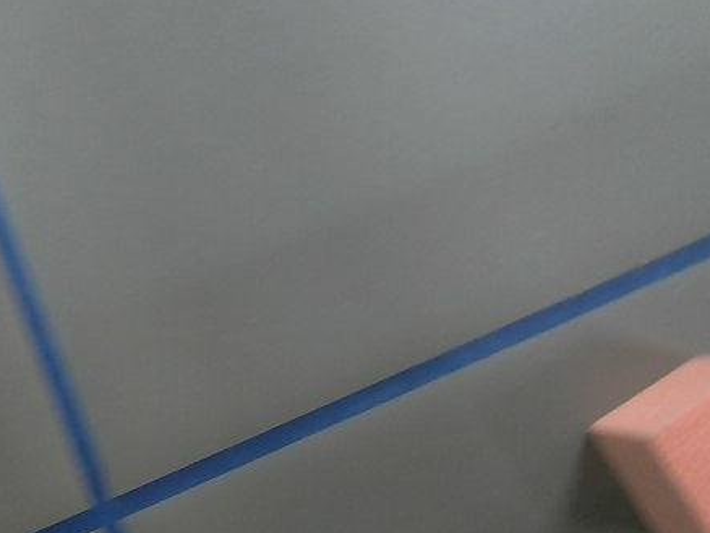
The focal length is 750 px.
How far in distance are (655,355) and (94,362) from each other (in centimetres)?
25.8

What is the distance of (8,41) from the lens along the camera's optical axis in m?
0.354

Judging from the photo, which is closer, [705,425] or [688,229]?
[705,425]

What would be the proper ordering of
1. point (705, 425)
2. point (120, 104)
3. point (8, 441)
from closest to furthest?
1. point (705, 425)
2. point (8, 441)
3. point (120, 104)

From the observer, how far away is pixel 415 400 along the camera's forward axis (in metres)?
0.347

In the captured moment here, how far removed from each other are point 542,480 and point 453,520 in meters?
0.045

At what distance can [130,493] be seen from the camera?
1.093 feet

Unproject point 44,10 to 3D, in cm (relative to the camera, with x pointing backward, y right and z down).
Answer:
(-35.7, -14.9, -12.3)

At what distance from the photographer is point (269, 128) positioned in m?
0.357

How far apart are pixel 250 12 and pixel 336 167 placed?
0.087 m

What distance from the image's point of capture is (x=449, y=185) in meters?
0.360

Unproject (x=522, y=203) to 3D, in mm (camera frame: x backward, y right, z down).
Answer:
(-361, 79, -30)

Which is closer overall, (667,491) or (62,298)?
(667,491)

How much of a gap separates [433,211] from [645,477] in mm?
146

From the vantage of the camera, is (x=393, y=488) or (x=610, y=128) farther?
(x=610, y=128)

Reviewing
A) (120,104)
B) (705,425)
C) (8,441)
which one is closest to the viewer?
(705,425)

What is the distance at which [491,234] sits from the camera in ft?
1.176

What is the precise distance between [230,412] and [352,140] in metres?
0.139

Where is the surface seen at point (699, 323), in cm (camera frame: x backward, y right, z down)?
(-36.0, 15.9, 2.6)

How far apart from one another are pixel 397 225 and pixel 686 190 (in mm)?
137

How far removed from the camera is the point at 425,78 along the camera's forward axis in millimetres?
365

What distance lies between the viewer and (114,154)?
1.152 ft

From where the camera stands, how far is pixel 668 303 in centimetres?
36.0
